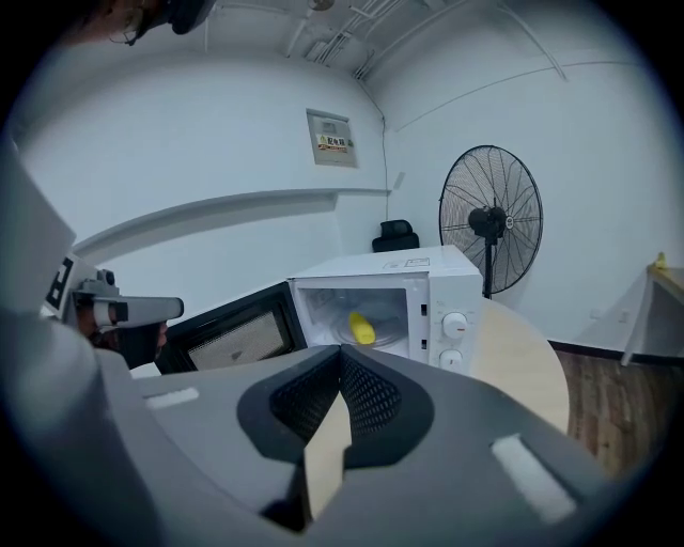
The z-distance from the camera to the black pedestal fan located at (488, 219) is 66.1cm.
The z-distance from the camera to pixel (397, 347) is 36.3cm.
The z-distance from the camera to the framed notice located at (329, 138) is 117.4cm.
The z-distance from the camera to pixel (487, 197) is 63.8cm.
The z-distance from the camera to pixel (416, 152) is 127.2cm.
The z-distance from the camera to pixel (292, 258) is 121.1cm.
